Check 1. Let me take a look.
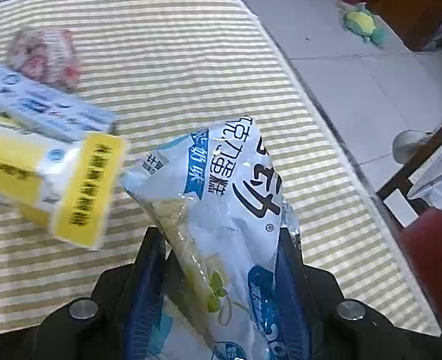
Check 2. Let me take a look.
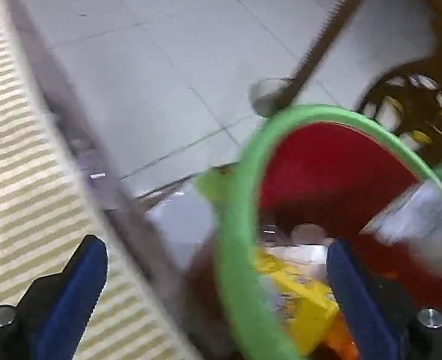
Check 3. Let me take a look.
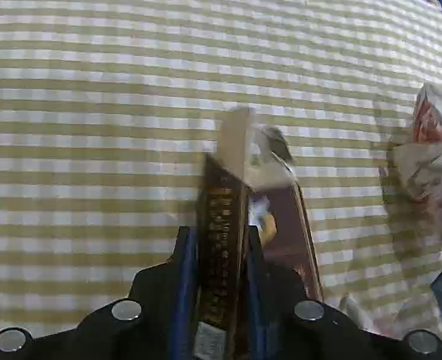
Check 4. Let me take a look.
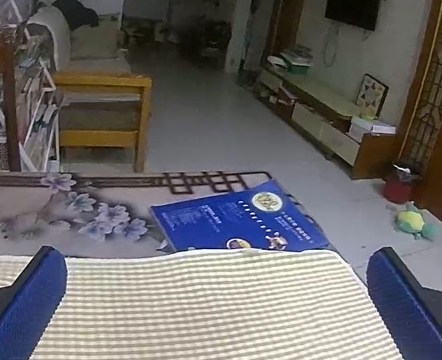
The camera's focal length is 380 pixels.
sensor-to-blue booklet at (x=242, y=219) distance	25.0 inches
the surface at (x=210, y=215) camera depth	24.7 inches
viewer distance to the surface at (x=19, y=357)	2.9 inches
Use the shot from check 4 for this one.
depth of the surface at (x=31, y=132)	51.5 inches
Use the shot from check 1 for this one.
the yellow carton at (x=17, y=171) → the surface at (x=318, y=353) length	7.8 inches
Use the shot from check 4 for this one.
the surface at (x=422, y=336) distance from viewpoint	2.9 inches
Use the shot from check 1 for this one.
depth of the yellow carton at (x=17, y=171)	8.0 inches
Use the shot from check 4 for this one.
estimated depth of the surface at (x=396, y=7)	99.4 inches
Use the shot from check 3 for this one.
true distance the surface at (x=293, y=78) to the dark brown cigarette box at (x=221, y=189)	3.6 inches
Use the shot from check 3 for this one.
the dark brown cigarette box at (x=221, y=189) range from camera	4.6 inches
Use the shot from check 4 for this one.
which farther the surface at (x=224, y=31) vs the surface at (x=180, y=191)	the surface at (x=224, y=31)
